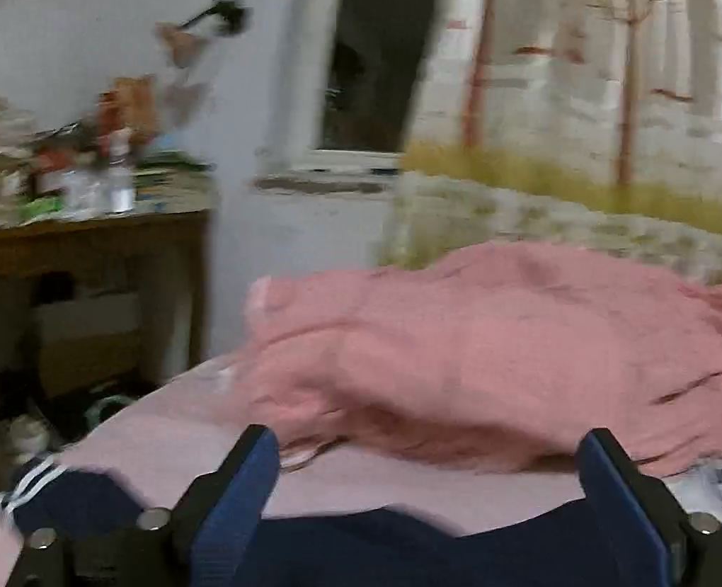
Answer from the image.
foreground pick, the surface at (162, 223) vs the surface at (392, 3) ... surface at (162, 223)
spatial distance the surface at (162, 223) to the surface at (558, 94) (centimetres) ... 105.1
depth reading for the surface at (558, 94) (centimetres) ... 92.2
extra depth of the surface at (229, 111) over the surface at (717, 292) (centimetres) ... 59.3
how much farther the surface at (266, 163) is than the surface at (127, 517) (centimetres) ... 95.4
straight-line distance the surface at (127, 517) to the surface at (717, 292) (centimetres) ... 94.6
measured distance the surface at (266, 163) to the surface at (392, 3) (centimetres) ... 67.6
